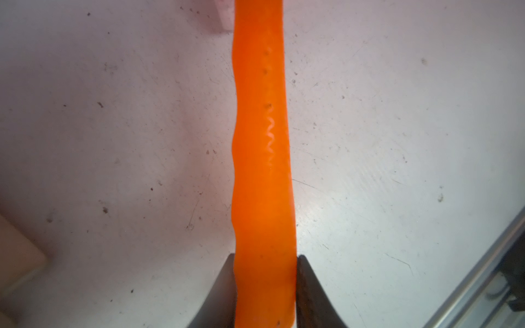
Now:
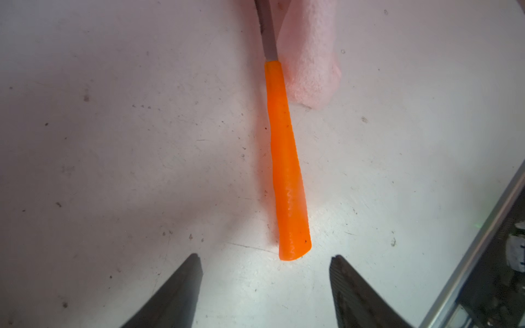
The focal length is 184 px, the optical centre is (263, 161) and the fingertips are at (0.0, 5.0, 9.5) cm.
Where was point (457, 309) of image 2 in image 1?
[496, 276]
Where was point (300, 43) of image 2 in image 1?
out of view
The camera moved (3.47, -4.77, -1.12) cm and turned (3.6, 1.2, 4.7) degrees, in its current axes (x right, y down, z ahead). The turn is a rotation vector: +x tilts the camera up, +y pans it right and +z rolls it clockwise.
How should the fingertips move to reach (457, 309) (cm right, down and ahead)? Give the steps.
In image 1: (496, 276)
Lens distortion: small
With the camera's turn undone = (496, 276) rotated by (-3.6, -1.2, -4.7) degrees = (504, 269)
Shift in x = 504 - 457 = 47 px
Pixels from centre = 504 - 263 = 241 px
Depth = (focal length * move right - pixels from centre * move ahead) / shift = (184 * 3.47 - 241 * (-1.12)) / 47 = (638.48 - (-269.92)) / 47 = 908.4 / 47 = 19.3 cm
Right of the camera ~ 20.5 cm
Down from the camera ~ 14.7 cm
Offset = (right, down, depth) - fingertips = (20.5, 14.7, 19.3) - (0.0, 5.0, 9.5) = (20.5, 9.7, 9.8) cm
If I closed now, would that point be between the fingertips? no
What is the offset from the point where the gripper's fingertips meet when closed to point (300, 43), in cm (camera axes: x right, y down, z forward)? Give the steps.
In image 1: out of view, so can't triangulate
Estimated depth ~ 13.3 cm
Right of the camera ~ 2.7 cm
Down from the camera ~ -8.0 cm
Offset = (right, down, depth) - fingertips = (2.7, -8.0, 13.3) - (0.0, 5.0, 9.5) = (2.7, -13.0, 3.8) cm
If I closed now, would that point be between the fingertips? no
